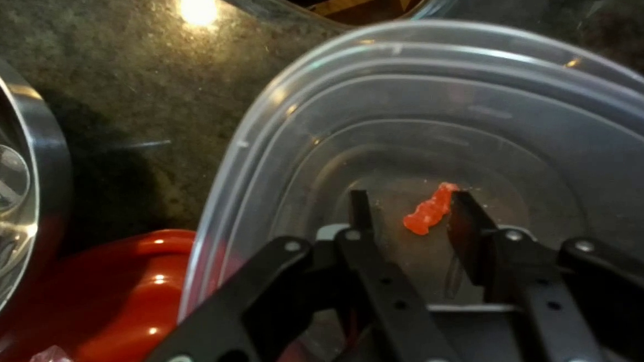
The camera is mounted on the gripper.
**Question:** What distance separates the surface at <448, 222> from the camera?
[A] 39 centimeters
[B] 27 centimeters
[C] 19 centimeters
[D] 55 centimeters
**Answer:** [C] 19 centimeters

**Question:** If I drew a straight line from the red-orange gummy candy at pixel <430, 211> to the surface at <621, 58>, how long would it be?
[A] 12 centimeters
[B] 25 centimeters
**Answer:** [A] 12 centimeters

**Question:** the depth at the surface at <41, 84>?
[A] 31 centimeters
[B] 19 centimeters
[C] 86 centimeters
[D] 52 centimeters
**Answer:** [B] 19 centimeters

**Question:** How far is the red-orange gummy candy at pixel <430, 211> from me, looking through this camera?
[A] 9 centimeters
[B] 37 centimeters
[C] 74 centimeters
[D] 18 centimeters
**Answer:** [D] 18 centimeters

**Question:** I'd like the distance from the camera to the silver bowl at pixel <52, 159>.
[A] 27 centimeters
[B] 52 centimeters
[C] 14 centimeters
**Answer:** [C] 14 centimeters

